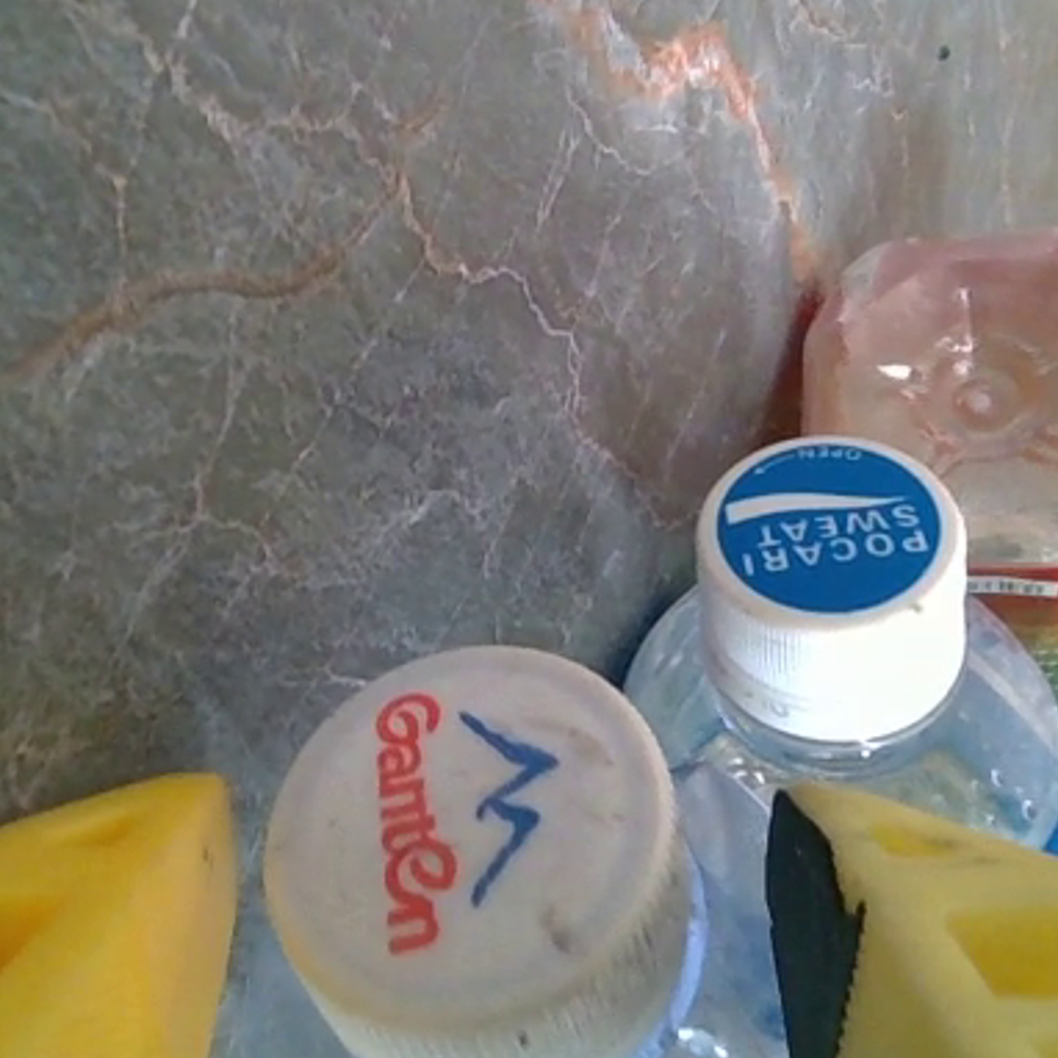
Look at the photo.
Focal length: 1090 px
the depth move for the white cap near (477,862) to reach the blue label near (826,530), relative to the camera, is farther
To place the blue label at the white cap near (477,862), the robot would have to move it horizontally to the left in the image.
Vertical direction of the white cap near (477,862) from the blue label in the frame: down
